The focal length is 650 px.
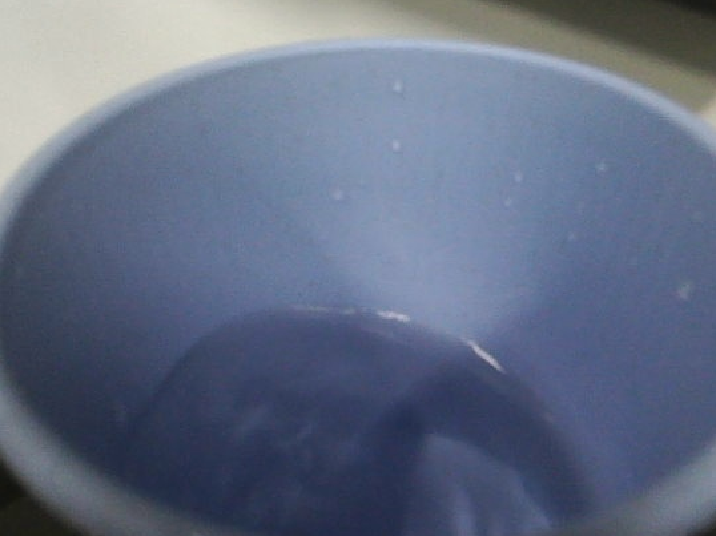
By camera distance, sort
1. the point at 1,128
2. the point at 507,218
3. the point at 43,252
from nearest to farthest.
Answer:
the point at 43,252
the point at 507,218
the point at 1,128

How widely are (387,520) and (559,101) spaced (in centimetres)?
7.3

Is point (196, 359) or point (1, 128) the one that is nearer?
point (196, 359)

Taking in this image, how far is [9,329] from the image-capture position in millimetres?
68

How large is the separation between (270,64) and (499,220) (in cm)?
5.1

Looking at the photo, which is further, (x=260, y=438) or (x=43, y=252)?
(x=260, y=438)

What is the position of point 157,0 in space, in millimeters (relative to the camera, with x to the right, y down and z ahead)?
(-131, -175, 431)

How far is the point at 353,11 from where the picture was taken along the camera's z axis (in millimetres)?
389

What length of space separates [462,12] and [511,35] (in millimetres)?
31

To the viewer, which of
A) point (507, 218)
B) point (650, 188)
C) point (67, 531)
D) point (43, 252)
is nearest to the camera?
point (67, 531)

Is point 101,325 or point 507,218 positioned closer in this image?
point 101,325

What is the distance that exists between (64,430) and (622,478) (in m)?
0.073

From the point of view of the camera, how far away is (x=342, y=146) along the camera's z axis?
0.410 ft

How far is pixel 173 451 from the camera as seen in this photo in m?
0.094

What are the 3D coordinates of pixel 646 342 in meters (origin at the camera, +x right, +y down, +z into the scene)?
(0.044, 0.011, 0.099)

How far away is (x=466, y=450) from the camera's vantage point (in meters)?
0.107

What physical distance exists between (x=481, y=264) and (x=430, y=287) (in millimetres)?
13

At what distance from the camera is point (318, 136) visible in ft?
0.403

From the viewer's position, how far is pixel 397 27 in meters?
0.384

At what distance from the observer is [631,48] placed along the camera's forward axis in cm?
34.4

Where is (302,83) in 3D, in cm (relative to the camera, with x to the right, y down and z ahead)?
(-1.0, -3.3, 11.8)

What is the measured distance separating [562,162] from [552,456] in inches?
1.97

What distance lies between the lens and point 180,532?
45mm
